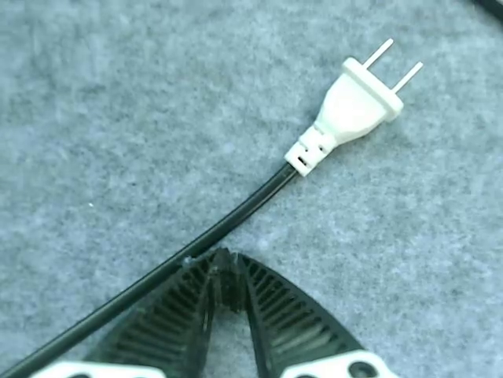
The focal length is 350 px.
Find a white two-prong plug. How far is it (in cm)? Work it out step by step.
Location: (358, 102)
Edges: (326, 94), (376, 126)
Size in pixels = √((376 - 326)² + (126 - 94)²) = 59 px
True size ≈ 1.9 cm
Depth = focal length · true size / size in pixels = 350 · 1.9 / 59 = 11.3 cm
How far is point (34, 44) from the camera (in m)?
0.120
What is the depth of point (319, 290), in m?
0.122
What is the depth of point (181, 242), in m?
0.120
